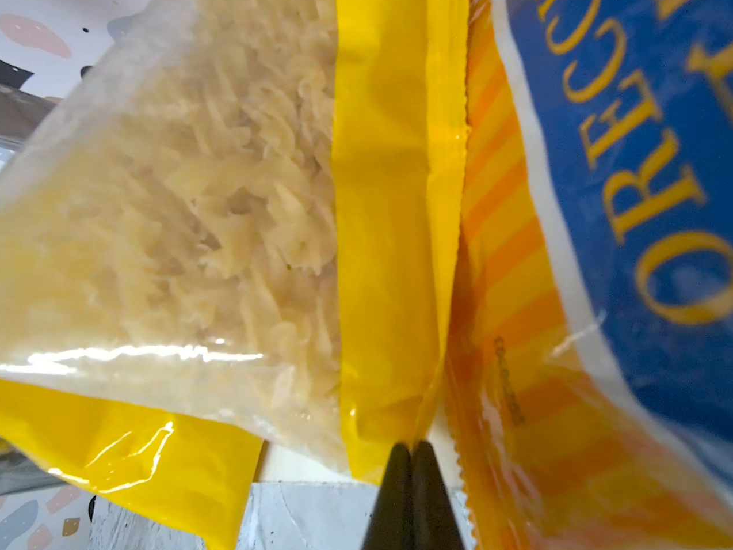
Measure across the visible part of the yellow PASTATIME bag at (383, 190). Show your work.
True span ≈ 3.0 cm
Edges: (336, 190), (460, 190)
Span in pixels = 460 − 336 = 124 px
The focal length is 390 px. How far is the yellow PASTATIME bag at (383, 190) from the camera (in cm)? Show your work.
Distance from the camera = focal length × true span / span in pixels = 390 × 3.0 / 124 = 9.4 cm
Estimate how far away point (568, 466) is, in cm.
6.9
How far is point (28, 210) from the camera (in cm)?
9.9
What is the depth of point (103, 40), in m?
0.261
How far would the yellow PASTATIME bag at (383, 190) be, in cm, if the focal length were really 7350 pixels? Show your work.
Distance from the camera = focal length × true span / span in pixels = 7350 × 3.0 / 124 = 177.8 cm
